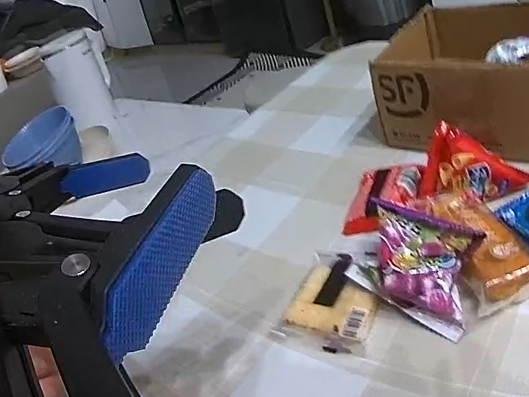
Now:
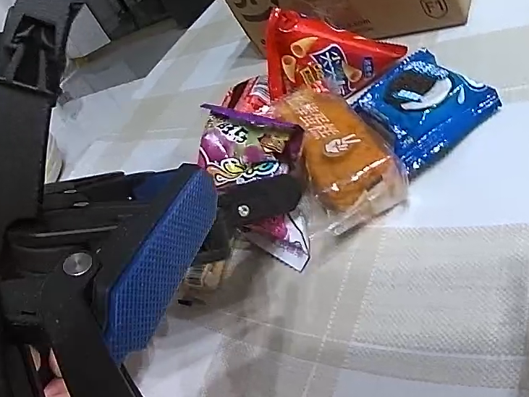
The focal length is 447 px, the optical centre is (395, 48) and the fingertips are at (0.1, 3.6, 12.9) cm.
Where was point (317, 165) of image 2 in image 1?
[481, 261]
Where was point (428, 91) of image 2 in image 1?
out of view
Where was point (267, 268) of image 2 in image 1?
[421, 334]
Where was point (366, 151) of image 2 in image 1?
[519, 257]
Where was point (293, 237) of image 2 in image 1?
[457, 317]
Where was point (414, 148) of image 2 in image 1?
out of view
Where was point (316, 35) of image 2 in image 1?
[473, 153]
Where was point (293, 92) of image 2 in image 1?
[442, 193]
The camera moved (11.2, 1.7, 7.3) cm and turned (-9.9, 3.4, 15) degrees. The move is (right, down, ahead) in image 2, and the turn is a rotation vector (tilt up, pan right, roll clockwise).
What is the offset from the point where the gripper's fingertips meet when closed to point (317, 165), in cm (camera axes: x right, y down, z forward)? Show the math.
Same point in image 1: (481, 261)
Lens distortion: too large to triangulate
Estimated depth: about 21.9 cm
Right of the camera: about -4.0 cm
Down from the camera: about 5.9 cm
From the fingertips = (right, down, depth) - fingertips = (-4.0, 5.9, 21.9) - (0.1, 3.6, 12.9) = (-4.1, 2.3, 9.0) cm
Would closing now pinch that exact spot? no
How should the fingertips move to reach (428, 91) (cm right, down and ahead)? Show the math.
Same point in image 1: out of view, so can't triangulate
Estimated depth: about 25.1 cm
Right of the camera = (x - centre x) * depth / focal length = (428 - 395) * 25.1 / 447 = 1.9 cm
Down from the camera = (y - centre y) * depth / focal length = (91 - 48) * 25.1 / 447 = 2.4 cm
From the fingertips = (right, down, depth) - fingertips = (1.9, 2.4, 25.1) - (0.1, 3.6, 12.9) = (1.8, -1.2, 12.2) cm
Would closing now pinch that exact spot? no
